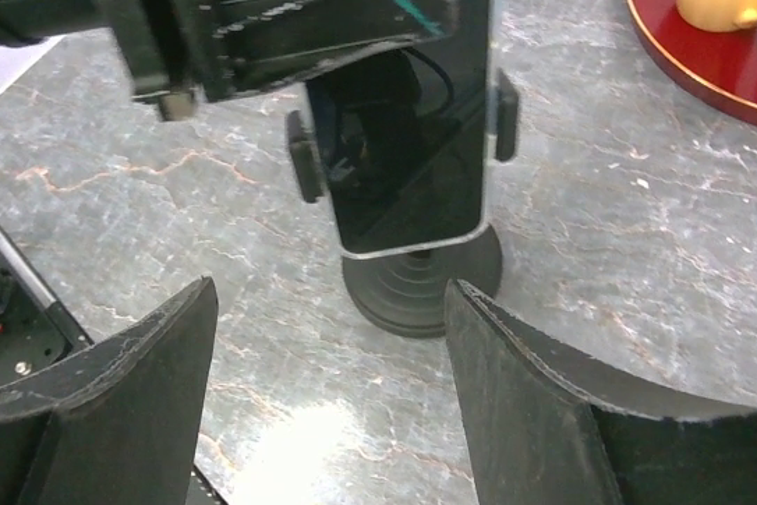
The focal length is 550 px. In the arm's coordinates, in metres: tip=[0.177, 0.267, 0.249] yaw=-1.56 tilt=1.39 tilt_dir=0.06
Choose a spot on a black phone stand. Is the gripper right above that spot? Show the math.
Black phone stand: at (398, 290)
Spot straight below the gripper: (426, 425)
Error right in the picture ≈ -0.010 m
Error up in the picture ≈ 0.086 m
Picture right, in the arm's axes = (cos(yaw), sin(yaw)) = (cos(-1.56), sin(-1.56)) = (0.011, -1.000)
Picture up, in the arm's axes = (-sin(yaw), cos(yaw)) = (1.000, 0.011)
Move = error right · picture right + error up · picture up = -0.010 · (0.011, -1.000) + 0.086 · (1.000, 0.011) = (0.086, 0.011) m
Goal = tip + move = (0.177, 0.267) + (0.086, 0.011) = (0.263, 0.278) m
Distance to move = √(0.086² + 0.011²) = 0.087 m
Lined up (within 0.02 m)? 0.087 ≥ 0.02, so no
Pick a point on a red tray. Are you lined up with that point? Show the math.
Red tray: at (735, 71)
Spot straight below the gripper: (426, 425)
Error right in the picture ≈ 0.255 m
Error up in the picture ≈ 0.236 m
Picture right, in the arm's axes = (cos(yaw), sin(yaw)) = (cos(-1.56), sin(-1.56)) = (0.011, -1.000)
Picture up, in the arm's axes = (-sin(yaw), cos(yaw)) = (1.000, 0.011)
Move = error right · picture right + error up · picture up = 0.255 · (0.011, -1.000) + 0.236 · (1.000, 0.011) = (0.239, -0.252) m
Goal = tip + move = (0.177, 0.267) + (0.239, -0.252) = (0.416, 0.015) m
Distance to move = √(0.239² + (-0.252)²) = 0.347 m
Lined up (within 0.02 m)? 0.347 ≥ 0.02, so no
